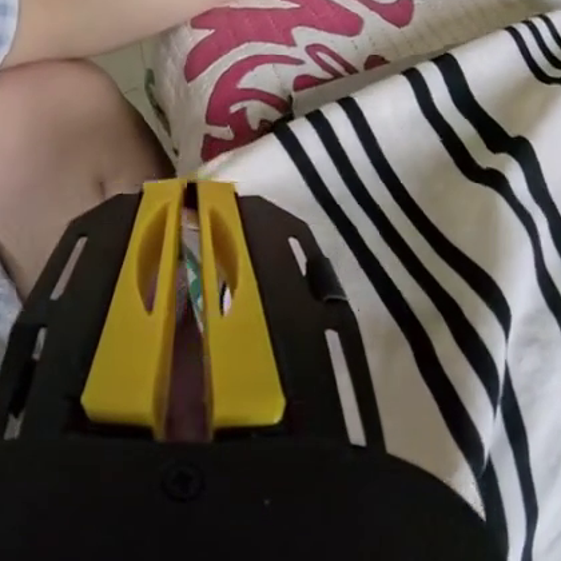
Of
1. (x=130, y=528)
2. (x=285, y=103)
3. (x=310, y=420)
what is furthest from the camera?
(x=285, y=103)

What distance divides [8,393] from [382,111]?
0.19 meters

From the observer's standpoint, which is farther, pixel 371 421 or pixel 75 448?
pixel 371 421

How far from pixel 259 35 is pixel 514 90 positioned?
161mm

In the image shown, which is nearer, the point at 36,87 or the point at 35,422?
the point at 35,422

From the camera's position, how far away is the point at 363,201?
0.18 metres

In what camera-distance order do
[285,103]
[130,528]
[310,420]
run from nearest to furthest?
[130,528]
[310,420]
[285,103]

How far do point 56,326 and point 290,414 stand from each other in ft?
0.16

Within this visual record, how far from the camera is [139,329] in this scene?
7.3cm

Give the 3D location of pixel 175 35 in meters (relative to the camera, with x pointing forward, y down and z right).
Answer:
(0.225, -0.176, -0.070)

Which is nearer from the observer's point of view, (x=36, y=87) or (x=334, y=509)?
(x=334, y=509)

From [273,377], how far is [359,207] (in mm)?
122

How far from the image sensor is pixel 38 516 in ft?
0.14

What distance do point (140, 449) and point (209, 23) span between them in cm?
25.9

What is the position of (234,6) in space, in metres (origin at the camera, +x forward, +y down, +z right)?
(0.213, -0.188, -0.024)

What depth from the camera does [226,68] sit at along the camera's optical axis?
20.4 cm

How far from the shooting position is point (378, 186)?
0.579ft

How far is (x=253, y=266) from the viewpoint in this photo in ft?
0.30

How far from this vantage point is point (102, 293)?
0.08m

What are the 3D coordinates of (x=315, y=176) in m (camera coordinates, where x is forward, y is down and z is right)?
(0.174, -0.048, 0.018)

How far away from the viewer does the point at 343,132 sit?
174 millimetres

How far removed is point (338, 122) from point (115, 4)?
0.16 m

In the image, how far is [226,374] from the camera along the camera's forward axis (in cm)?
7.0
